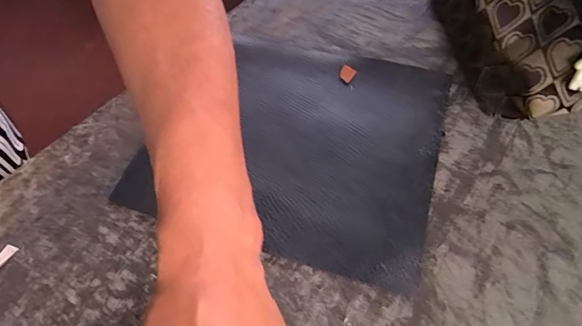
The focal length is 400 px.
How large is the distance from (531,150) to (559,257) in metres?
0.089

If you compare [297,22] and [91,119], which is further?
[297,22]

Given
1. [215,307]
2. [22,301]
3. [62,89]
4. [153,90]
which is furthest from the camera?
[62,89]

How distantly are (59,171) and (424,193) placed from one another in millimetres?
280

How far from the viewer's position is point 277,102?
13.73 inches

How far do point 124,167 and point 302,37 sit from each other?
0.692 ft

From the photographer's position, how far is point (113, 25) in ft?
0.748

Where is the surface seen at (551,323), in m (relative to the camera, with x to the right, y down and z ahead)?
(0.162, 0.100, 0.246)

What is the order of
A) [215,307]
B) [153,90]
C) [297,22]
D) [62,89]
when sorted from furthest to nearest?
[62,89], [297,22], [153,90], [215,307]

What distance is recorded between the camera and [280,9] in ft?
1.401

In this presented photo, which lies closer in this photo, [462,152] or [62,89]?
[462,152]

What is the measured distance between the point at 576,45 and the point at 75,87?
2.091m

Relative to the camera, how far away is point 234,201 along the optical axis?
19.9cm

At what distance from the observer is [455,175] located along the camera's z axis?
307 millimetres

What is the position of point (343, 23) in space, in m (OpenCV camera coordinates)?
(0.054, -0.144, 0.410)

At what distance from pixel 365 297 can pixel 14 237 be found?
0.805 feet

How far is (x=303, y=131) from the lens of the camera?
0.329 meters

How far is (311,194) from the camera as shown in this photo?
0.970 ft

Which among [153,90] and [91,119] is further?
[91,119]

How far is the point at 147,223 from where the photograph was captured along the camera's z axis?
0.937 feet

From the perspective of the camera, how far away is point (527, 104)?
305 millimetres

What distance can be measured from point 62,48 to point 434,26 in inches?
77.58

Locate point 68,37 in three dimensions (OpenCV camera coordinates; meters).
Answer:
(-1.050, -0.595, 1.880)
